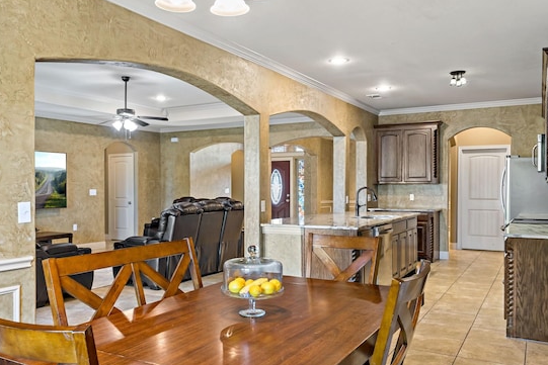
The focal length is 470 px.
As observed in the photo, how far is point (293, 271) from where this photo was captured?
4867 millimetres

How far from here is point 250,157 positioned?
4.90m

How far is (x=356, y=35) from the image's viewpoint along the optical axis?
4.23 metres

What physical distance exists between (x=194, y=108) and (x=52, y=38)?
6138 millimetres

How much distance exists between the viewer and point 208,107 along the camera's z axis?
870 cm

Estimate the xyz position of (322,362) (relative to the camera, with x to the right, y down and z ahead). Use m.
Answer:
(0.14, 0.50, 1.32)

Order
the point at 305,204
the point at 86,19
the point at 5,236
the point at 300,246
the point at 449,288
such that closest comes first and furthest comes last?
the point at 5,236 → the point at 86,19 → the point at 300,246 → the point at 449,288 → the point at 305,204

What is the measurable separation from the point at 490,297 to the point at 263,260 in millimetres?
4151

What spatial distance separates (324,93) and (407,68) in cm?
125

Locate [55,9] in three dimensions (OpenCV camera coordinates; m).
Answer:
(-1.29, -1.02, 2.78)

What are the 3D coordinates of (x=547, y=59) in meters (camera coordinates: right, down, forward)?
(2.07, -0.94, 3.68)

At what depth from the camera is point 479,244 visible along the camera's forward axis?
917cm

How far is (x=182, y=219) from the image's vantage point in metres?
5.63

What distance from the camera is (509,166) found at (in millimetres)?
6265

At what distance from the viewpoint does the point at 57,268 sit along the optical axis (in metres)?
1.83

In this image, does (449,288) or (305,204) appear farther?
(305,204)

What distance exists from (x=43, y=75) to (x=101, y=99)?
69.8 inches

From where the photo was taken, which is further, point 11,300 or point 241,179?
point 241,179

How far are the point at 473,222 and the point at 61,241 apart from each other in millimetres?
7664

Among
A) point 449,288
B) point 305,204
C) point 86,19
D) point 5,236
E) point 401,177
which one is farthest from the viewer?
point 305,204

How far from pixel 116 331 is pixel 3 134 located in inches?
59.0

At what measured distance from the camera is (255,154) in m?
4.86
